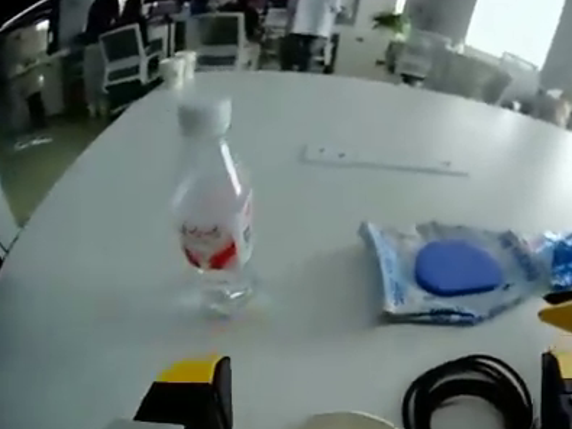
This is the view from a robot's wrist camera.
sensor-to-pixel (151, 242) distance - 0.3 m
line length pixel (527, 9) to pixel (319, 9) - 2.4 m
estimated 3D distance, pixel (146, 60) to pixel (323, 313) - 2.7 m
